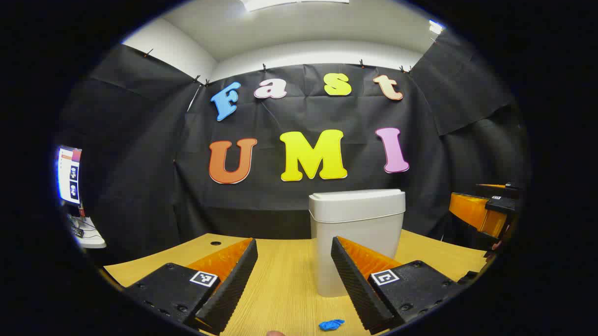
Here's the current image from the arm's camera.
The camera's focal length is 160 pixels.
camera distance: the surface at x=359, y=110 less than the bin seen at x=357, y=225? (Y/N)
N
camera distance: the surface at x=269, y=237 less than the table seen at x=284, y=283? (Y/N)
N
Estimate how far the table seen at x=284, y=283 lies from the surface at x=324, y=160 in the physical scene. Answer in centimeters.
63.6
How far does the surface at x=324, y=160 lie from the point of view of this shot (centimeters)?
78.0
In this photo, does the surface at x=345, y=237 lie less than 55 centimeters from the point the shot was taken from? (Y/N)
Y
